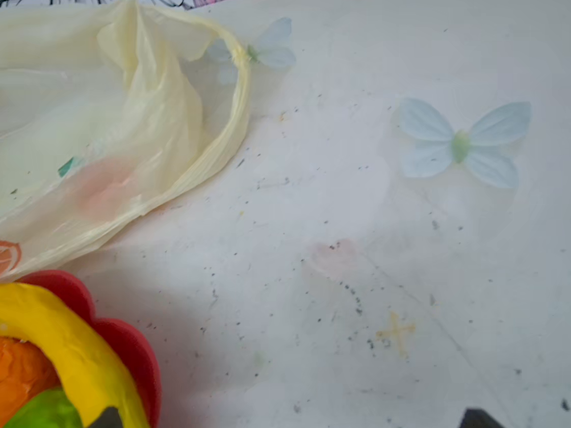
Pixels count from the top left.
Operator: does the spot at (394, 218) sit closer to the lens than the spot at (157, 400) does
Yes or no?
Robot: no
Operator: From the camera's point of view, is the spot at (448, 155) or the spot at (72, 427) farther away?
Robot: the spot at (448, 155)
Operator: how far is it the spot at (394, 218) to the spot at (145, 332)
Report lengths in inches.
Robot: 8.1 inches
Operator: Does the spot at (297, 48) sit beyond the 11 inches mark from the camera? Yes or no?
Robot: yes
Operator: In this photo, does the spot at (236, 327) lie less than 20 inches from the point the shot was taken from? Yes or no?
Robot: yes
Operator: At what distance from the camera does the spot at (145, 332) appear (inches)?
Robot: 10.1 inches
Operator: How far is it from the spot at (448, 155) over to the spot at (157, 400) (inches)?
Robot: 10.4 inches
